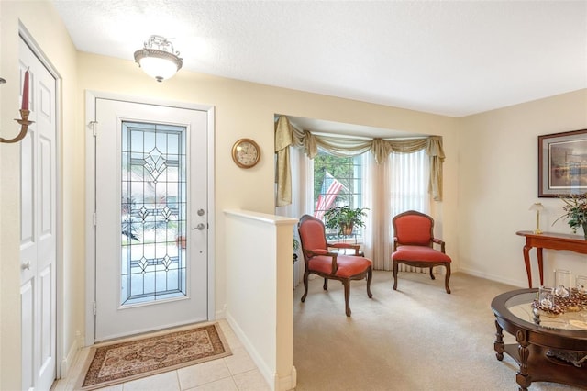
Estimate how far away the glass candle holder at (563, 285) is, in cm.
337.2
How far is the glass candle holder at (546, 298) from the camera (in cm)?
204.8
